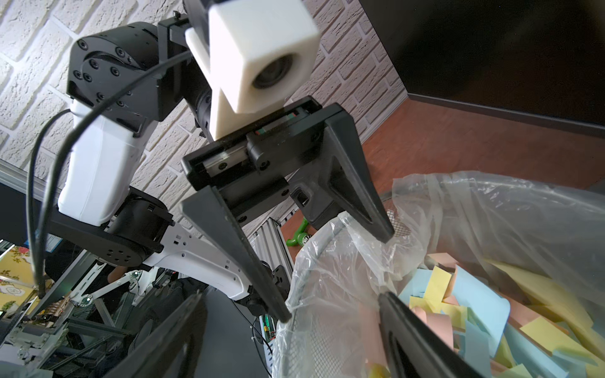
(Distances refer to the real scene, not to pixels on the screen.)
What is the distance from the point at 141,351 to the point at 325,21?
71.0 cm

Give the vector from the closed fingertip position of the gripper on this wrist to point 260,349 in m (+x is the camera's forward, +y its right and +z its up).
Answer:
(0.411, -0.077, -0.313)

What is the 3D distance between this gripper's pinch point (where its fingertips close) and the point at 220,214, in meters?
0.064

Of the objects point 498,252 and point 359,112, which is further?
point 359,112

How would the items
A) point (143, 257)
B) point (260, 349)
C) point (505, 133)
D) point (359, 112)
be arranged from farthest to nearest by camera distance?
point (359, 112) → point (260, 349) → point (505, 133) → point (143, 257)

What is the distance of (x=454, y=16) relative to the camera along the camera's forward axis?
0.230m

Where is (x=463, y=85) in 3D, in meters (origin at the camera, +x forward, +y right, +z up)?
(0.291, 0.234, 0.128)

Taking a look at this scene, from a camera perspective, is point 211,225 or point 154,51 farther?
point 154,51

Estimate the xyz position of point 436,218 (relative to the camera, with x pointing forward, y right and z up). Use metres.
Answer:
(0.187, 0.127, -0.027)

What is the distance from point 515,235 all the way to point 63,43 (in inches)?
30.72

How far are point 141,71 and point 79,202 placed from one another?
0.188 m

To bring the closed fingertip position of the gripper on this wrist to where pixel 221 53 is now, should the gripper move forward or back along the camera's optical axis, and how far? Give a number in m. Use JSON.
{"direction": "back", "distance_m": 0.025}

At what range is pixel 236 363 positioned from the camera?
0.531m

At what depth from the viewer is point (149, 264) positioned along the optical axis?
351mm

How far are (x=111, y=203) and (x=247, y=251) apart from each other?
25.5 cm

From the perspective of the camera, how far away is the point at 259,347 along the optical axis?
20.05 inches

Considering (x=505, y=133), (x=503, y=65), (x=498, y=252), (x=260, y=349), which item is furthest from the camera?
(x=260, y=349)

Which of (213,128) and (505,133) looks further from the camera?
(505,133)

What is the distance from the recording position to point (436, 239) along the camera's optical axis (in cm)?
20.2

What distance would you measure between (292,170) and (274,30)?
0.362 ft

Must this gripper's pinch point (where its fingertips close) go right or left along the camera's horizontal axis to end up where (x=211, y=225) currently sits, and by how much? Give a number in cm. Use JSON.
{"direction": "left", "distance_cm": 4.9}

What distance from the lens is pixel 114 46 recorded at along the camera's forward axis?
17.5 centimetres

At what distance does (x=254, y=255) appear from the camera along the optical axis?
120 millimetres

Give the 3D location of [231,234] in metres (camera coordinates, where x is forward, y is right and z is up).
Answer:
(0.123, -0.036, -0.026)

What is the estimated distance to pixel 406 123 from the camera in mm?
588

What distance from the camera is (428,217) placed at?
0.615 ft
